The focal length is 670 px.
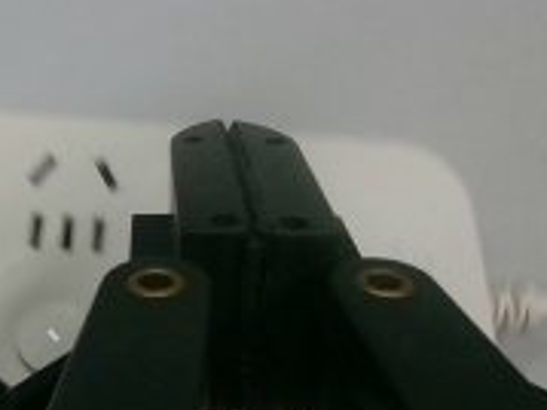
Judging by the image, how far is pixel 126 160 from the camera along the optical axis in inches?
5.66

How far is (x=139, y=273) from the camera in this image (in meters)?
0.078

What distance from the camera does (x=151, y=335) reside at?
0.068m

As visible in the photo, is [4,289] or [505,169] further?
[505,169]

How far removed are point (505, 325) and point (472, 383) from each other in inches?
4.18

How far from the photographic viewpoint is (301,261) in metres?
0.086

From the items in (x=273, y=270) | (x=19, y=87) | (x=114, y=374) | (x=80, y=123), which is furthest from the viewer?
(x=19, y=87)

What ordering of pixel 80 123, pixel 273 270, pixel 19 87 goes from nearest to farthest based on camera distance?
1. pixel 273 270
2. pixel 80 123
3. pixel 19 87

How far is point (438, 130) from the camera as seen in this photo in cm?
20.8

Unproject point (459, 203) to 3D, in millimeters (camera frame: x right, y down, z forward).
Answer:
(41, 0, 157)

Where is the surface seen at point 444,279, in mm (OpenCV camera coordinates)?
(36, 16, 149)

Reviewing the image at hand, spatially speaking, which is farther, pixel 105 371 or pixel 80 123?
pixel 80 123

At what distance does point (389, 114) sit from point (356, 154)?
0.179 ft

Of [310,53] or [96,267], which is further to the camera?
[310,53]

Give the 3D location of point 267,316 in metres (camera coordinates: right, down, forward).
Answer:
(-0.001, 0.014, 0.086)

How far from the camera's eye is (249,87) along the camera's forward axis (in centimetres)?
20.1

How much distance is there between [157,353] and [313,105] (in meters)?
0.146

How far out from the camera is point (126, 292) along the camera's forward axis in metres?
0.074

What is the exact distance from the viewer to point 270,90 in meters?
0.202

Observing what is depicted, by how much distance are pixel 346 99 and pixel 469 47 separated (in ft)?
0.160

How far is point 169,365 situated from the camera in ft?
0.208

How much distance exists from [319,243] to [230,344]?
0.017 metres

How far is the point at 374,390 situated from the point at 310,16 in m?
0.169
